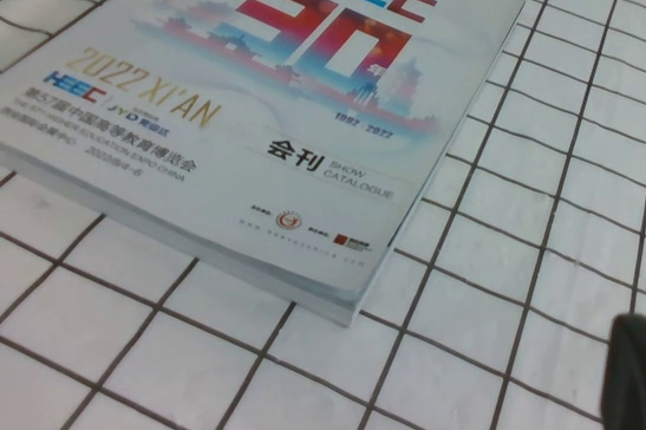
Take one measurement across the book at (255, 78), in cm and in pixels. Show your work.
True span ≈ 20.8 cm
Endpoints: (102, 6), (438, 165)
Span in pixels = √((438 − 102)² + (165 − 6)²) = 372 px
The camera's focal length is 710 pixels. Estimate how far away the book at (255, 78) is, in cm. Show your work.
Depth = focal length × true span / span in pixels = 710 × 20.8 / 372 = 39.7 cm
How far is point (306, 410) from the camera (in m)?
0.277
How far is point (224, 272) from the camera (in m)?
0.311
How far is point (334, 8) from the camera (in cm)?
44.6
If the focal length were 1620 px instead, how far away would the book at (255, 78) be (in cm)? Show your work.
Depth = focal length × true span / span in pixels = 1620 × 20.8 / 372 = 90.6 cm
